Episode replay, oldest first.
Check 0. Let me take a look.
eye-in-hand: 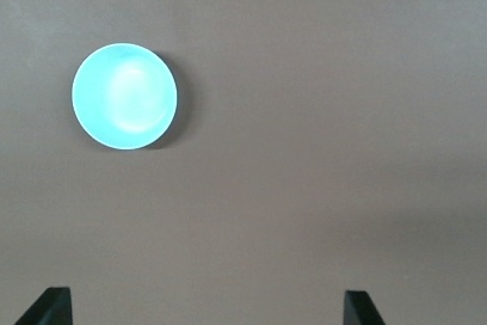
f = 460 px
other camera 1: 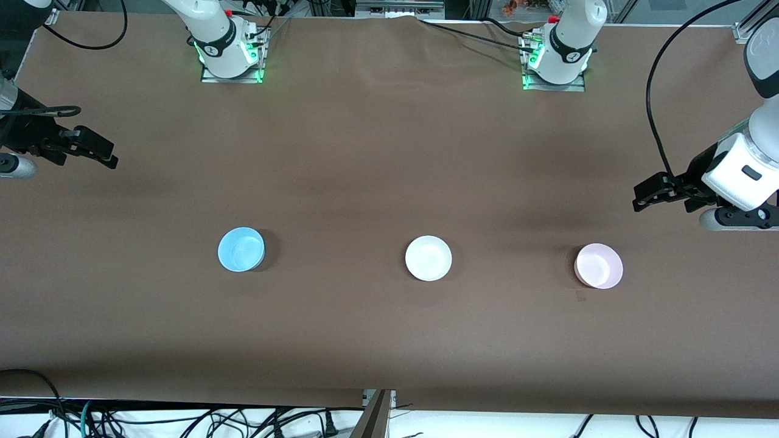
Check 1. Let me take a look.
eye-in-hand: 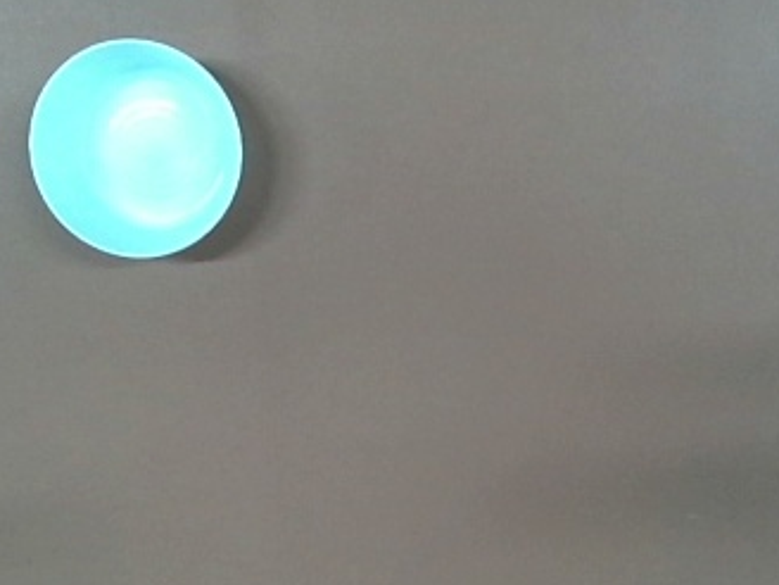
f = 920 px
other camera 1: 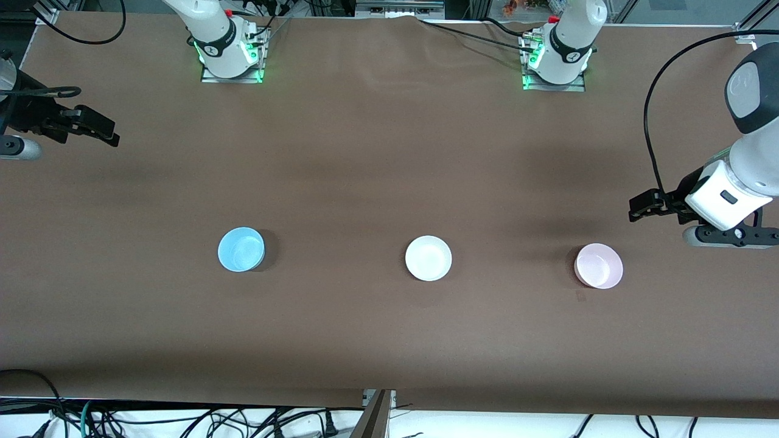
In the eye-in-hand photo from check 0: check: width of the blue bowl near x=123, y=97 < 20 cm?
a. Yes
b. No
a
